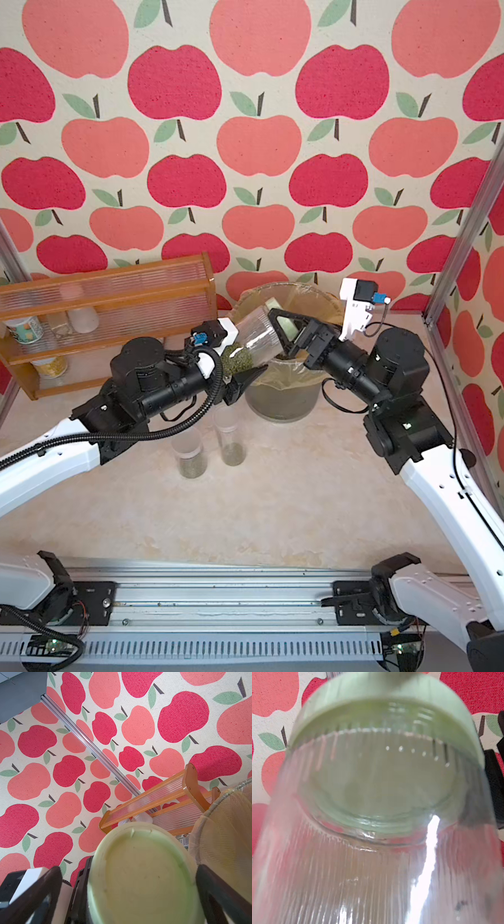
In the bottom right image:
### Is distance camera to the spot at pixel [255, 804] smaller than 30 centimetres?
no

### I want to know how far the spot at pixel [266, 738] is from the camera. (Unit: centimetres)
57.8 centimetres

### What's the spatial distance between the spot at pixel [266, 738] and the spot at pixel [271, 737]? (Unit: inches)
0.6 inches

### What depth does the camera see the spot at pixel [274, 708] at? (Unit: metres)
0.593 metres

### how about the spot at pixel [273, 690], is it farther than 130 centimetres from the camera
no

